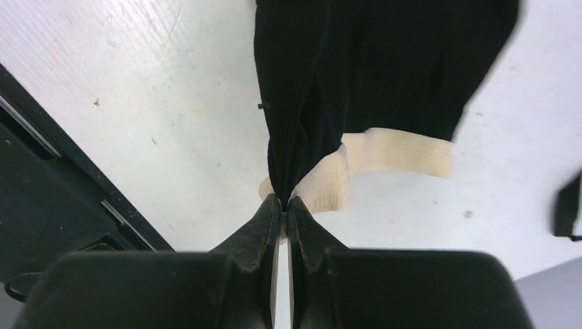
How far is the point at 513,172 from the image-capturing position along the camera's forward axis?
0.326 meters

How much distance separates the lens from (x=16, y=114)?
0.228 metres

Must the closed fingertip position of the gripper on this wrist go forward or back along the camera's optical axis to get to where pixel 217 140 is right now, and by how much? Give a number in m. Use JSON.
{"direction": "forward", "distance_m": 0.110}

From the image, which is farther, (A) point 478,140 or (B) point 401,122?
(A) point 478,140

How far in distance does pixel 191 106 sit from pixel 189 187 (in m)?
0.080

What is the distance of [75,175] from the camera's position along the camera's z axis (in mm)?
260

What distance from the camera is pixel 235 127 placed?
0.836 ft

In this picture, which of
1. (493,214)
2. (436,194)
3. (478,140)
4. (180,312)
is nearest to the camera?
(180,312)

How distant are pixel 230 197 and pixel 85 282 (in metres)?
0.263

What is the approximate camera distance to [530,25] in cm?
24.4

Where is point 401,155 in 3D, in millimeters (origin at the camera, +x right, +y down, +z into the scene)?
(108, -8, 285)

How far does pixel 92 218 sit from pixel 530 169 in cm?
46.2

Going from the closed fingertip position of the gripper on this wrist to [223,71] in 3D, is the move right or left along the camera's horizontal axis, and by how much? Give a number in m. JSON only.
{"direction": "left", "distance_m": 0.048}

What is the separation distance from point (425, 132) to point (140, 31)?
0.249 metres

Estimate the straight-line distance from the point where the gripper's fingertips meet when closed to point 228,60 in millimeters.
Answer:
131

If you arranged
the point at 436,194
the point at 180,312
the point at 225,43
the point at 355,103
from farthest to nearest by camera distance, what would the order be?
the point at 436,194 > the point at 355,103 > the point at 225,43 > the point at 180,312

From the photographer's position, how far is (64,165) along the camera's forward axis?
0.254 meters

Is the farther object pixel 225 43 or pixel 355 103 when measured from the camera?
pixel 355 103

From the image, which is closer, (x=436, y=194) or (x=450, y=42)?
(x=450, y=42)

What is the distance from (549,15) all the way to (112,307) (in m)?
0.343

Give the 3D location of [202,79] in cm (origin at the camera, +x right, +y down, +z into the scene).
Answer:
(-6.7, -6.6, 23.1)

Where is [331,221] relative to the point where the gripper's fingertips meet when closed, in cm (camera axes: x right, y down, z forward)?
(5.0, 4.4, 17.6)

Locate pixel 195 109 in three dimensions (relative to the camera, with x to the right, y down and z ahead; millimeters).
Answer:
(-76, -45, 242)

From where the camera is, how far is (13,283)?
0.303 metres

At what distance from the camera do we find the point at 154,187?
0.898 feet

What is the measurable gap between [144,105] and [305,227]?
193 millimetres

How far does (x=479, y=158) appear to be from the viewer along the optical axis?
0.309 metres
